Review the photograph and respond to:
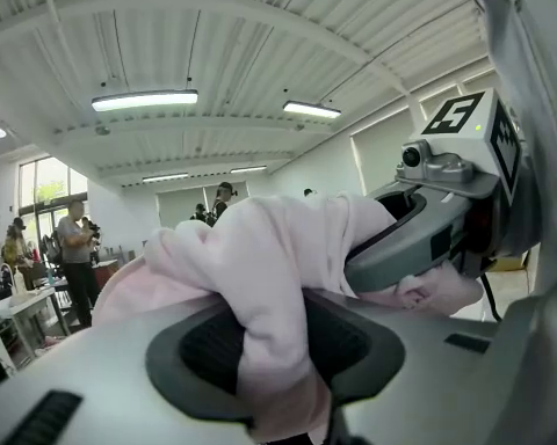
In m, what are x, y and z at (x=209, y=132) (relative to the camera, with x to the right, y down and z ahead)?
(-1.364, -1.766, 3.049)

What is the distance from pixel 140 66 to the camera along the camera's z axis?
112.6 centimetres

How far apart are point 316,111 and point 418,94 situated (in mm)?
2156

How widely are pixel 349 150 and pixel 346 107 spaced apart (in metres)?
1.17

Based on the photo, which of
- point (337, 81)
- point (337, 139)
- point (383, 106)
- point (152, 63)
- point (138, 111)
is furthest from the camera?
point (337, 139)

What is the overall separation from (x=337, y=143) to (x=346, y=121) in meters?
0.74

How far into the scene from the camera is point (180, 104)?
2.00 m

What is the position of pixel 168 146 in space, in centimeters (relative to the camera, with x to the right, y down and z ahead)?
(-231.5, -157.5, 311.1)

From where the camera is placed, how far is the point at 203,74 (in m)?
1.59

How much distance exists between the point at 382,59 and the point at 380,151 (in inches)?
83.16

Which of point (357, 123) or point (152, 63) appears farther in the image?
point (357, 123)

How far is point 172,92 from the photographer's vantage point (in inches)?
54.74

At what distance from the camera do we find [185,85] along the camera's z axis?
1.66m

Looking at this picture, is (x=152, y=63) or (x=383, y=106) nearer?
(x=152, y=63)

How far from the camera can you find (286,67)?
1787 mm

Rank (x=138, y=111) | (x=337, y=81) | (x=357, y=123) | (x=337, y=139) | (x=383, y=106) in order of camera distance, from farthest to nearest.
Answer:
(x=337, y=139) > (x=357, y=123) > (x=383, y=106) > (x=337, y=81) > (x=138, y=111)

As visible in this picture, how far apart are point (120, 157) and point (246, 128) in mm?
2797

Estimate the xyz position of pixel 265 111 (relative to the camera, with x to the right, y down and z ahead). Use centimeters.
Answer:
(-23.3, -199.7, 279.6)

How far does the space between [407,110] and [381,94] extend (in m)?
0.68

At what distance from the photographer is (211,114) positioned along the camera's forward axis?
8.122ft

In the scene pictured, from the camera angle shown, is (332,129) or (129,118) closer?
(129,118)

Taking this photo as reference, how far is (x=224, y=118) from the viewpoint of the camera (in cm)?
263.6

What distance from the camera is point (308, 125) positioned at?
356.0cm
